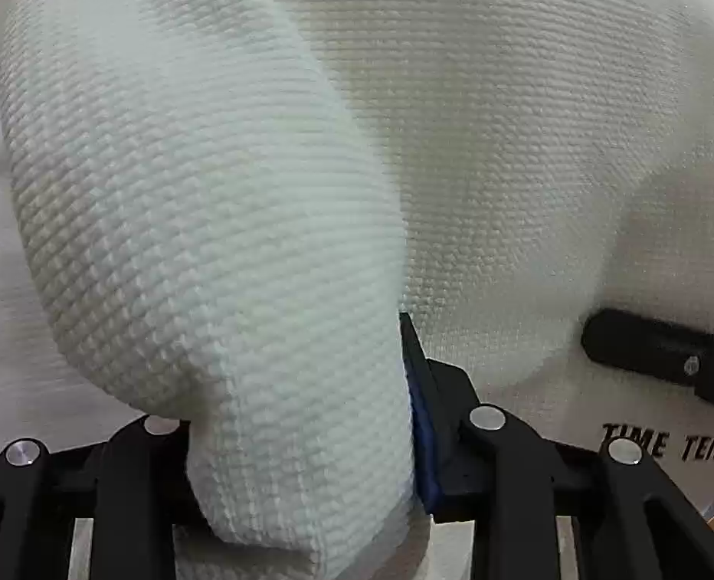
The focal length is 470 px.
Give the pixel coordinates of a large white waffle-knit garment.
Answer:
(399, 89)

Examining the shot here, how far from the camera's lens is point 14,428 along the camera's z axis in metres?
0.287

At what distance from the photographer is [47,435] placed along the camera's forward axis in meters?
0.297

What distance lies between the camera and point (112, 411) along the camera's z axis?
322 mm

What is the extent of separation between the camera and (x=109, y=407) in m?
0.322
